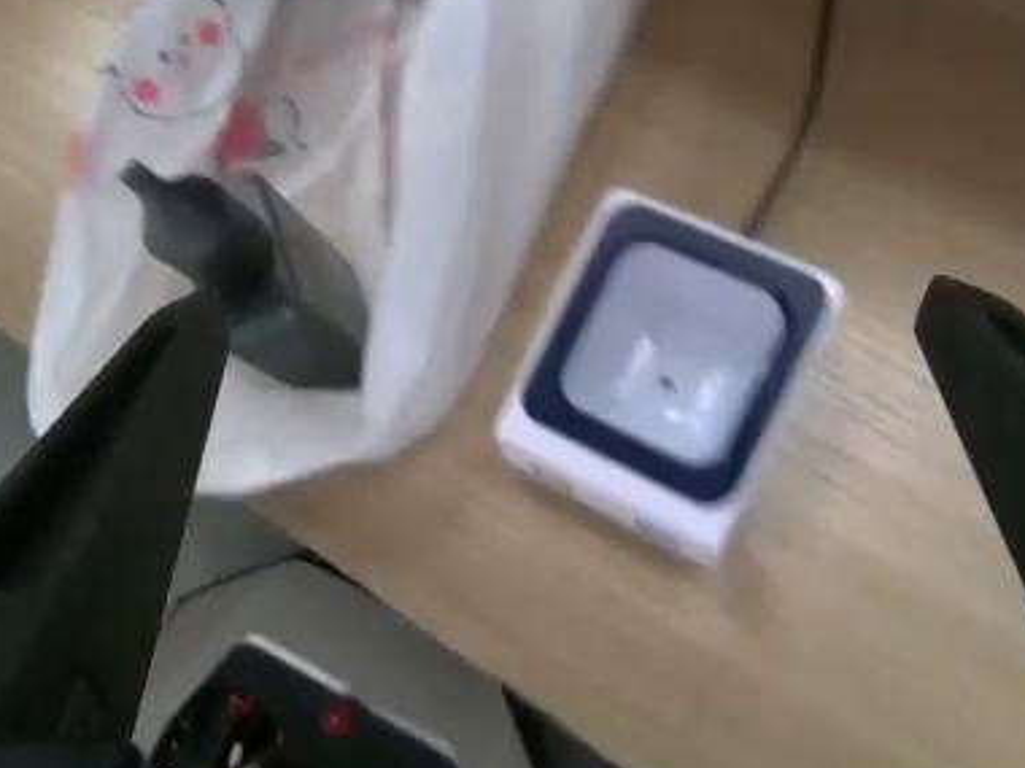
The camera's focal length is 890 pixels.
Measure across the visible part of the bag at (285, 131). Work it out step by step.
Real span: about 19.2 cm
Edges: (111, 52), (530, 243)
Apparent span = sqrt((530 - 111)^2 + (243 - 52)^2) = 460 px
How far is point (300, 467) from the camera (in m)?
0.321
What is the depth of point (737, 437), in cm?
29.7
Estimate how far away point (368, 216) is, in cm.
39.5
